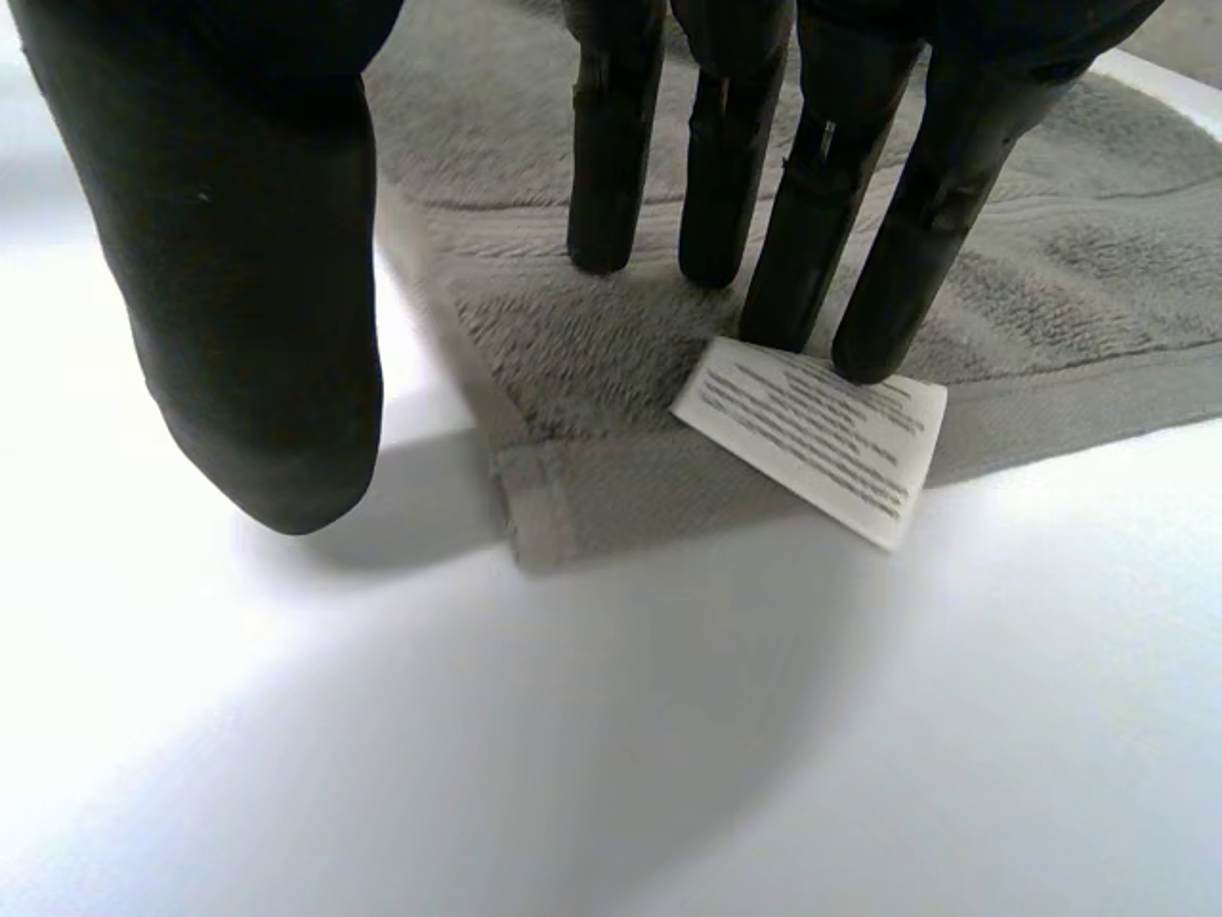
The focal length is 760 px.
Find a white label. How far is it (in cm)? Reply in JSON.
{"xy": [812, 436], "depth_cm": 14.9}
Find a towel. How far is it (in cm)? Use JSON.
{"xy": [1070, 287], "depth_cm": 20.8}
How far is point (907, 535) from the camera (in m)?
0.138
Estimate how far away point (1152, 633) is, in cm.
13.4
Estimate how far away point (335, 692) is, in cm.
10.3
